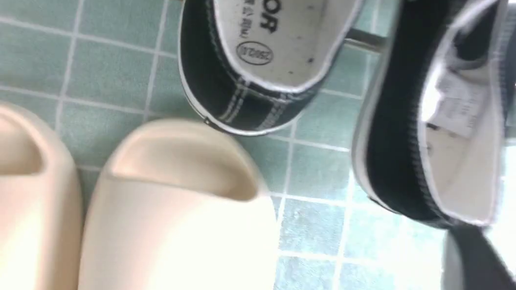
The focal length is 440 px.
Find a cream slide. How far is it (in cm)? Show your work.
Location: (181, 237)
Edges: (86, 221), (275, 221)
Span in pixels = 275 − 86 = 189 px
True span ≈ 10.8 cm
Distance from the camera = focal length × true span / span in pixels = 440 × 10.8 / 189 = 25.1 cm
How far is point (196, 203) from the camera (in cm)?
24.3
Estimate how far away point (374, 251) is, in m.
0.33
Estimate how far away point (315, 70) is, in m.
0.17
